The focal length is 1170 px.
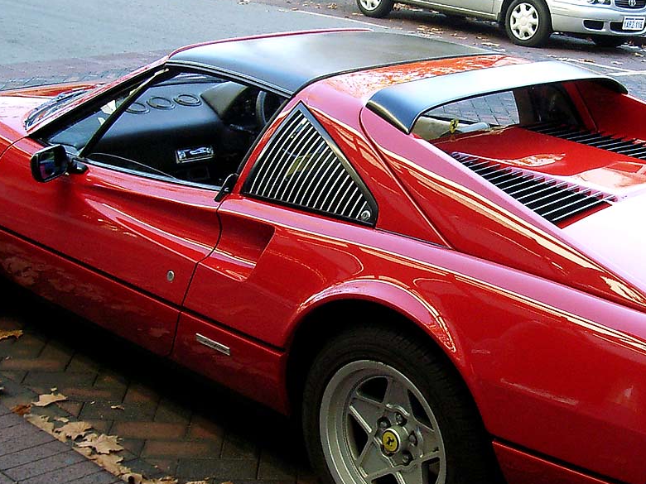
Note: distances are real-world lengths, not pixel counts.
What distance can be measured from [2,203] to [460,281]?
7.58ft

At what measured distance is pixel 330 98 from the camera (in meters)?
3.76

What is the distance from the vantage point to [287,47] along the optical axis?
428cm

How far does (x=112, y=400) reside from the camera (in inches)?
177

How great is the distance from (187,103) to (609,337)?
99.8 inches

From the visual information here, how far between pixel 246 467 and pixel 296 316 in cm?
76

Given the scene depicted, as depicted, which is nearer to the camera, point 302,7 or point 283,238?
point 283,238

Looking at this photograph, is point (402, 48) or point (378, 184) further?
point (402, 48)

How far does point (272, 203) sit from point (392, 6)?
44.8 feet

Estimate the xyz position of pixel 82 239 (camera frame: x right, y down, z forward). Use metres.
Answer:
(-0.88, -0.01, 4.39)

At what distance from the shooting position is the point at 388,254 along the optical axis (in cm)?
335

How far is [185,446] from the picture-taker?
4.16 m

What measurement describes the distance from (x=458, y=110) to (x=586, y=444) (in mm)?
1654

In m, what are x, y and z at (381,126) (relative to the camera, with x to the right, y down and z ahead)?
(0.18, -0.35, 3.59)

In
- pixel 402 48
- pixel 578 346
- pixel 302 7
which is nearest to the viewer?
pixel 578 346

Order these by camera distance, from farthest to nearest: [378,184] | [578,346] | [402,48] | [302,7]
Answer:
[302,7], [402,48], [378,184], [578,346]

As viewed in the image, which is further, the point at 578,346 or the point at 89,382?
the point at 89,382

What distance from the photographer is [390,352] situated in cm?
325

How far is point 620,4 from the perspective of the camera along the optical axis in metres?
14.4

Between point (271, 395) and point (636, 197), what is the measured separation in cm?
132

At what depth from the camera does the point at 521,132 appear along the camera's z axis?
170 inches

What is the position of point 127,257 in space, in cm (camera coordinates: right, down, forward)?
(-69, 5, 419)

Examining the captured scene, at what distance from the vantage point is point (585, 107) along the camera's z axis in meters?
4.66
